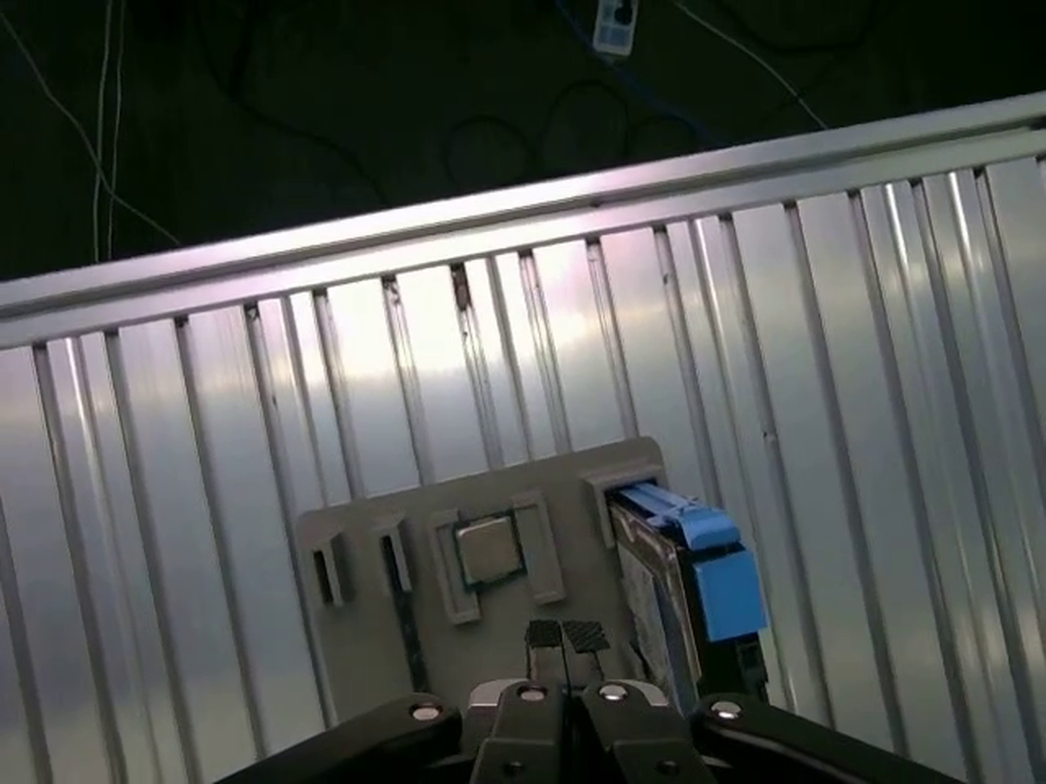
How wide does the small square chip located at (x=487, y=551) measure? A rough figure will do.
32 mm.

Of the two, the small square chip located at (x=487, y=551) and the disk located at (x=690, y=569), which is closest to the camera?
The disk.

